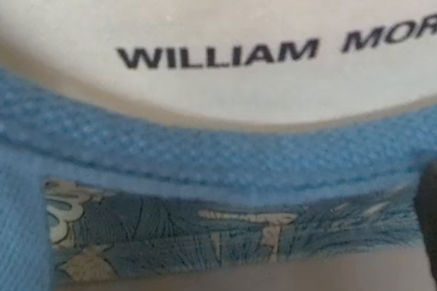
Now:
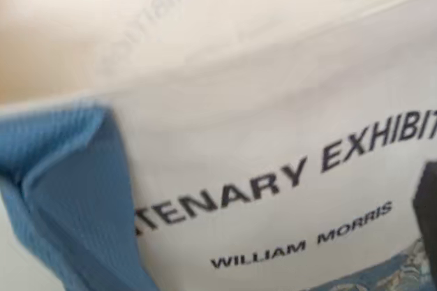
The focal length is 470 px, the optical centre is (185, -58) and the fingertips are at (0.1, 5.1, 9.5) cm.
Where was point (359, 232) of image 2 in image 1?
[427, 44]
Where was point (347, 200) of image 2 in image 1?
out of view
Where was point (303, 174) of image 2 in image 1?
out of view
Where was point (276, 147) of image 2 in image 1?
out of view
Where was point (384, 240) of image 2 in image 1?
out of view
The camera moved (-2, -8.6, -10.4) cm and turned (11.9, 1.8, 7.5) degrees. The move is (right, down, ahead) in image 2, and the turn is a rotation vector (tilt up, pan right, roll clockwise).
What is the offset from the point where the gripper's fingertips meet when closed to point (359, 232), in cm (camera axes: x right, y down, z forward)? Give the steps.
Same point in image 1: (427, 44)
Lens distortion: small, but non-square pixels can throw off triangulation
Depth ≈ 20.1 cm
Right of the camera ≈ 7.4 cm
Down from the camera ≈ 11.6 cm
From the fingertips = (right, down, depth) - fingertips = (7.4, 11.6, 20.1) - (0.1, 5.1, 9.5) = (7.3, 6.5, 10.6) cm
Between the fingers? no
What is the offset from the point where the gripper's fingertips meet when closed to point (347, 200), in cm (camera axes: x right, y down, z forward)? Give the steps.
Same point in image 1: out of view, so can't triangulate
Depth ≈ 18.9 cm
Right of the camera ≈ 6.5 cm
Down from the camera ≈ 9.7 cm
From the fingertips = (right, down, depth) - fingertips = (6.5, 9.7, 18.9) - (0.1, 5.1, 9.5) = (6.4, 4.6, 9.4) cm
Between the fingers? no
